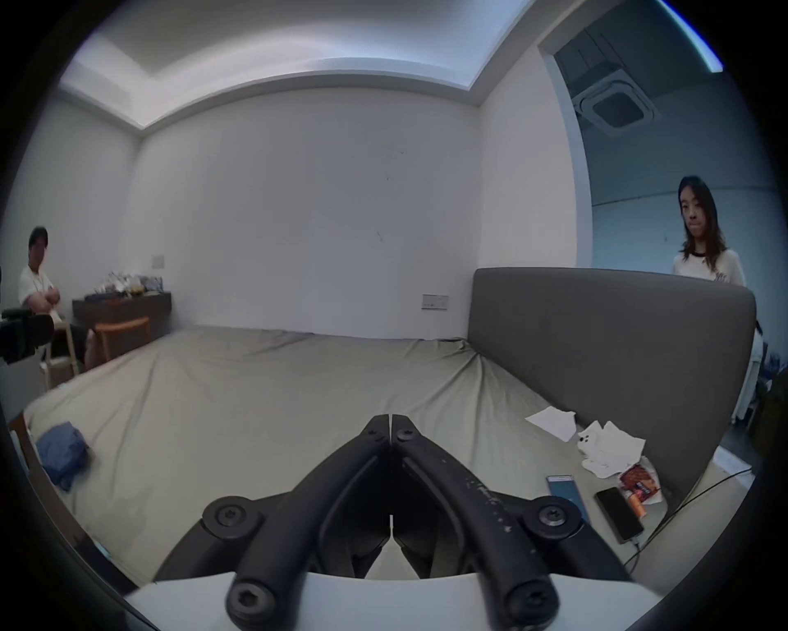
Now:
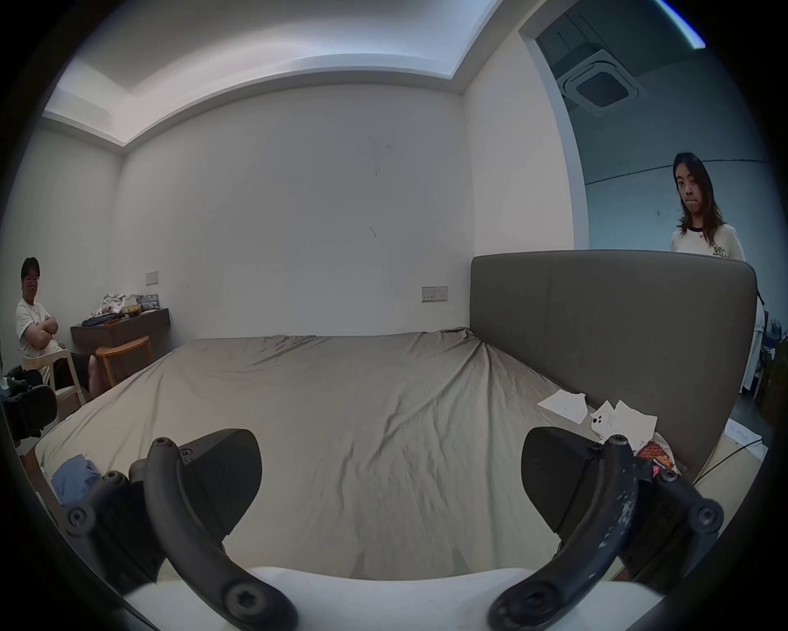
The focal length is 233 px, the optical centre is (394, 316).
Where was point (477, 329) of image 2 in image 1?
[474, 341]
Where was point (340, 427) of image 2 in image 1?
[326, 422]
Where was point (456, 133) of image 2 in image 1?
[470, 145]
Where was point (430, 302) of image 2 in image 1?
[429, 310]
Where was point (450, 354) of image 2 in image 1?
[444, 362]
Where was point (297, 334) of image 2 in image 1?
[295, 330]
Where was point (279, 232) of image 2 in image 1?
[287, 228]
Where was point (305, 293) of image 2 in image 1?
[307, 290]
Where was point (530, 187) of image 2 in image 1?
[537, 204]
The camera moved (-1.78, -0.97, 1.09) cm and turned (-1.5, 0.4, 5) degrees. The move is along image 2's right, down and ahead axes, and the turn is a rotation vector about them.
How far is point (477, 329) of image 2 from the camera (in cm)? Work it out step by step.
In image 1: (474, 341)
Lens distortion: small
Without the rotation = (474, 341) rotated by (1.5, -0.4, -5) degrees = (474, 328)
Shift in x = 474 - 477 = -3 px, too small to triangulate
Estimated depth ~ 140.3 cm
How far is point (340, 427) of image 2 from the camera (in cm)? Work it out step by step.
In image 1: (326, 422)
Lens distortion: too large to triangulate
Estimated depth ~ 58.3 cm
